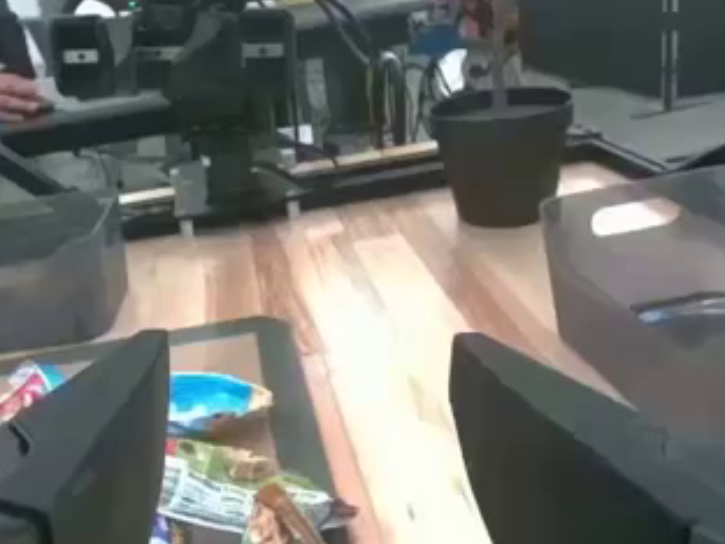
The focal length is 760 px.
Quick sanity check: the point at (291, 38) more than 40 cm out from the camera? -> yes
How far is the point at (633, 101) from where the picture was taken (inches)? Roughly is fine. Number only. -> 169
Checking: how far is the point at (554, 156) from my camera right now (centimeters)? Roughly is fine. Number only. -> 65
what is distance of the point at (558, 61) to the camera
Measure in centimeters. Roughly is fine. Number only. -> 478
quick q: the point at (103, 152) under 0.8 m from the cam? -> no
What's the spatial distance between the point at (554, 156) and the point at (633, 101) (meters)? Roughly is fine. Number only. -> 3.95
